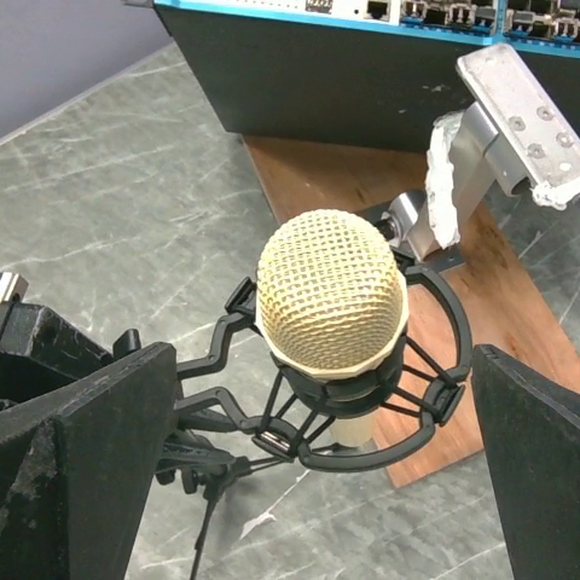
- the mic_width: 0.049m
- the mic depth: 0.159m
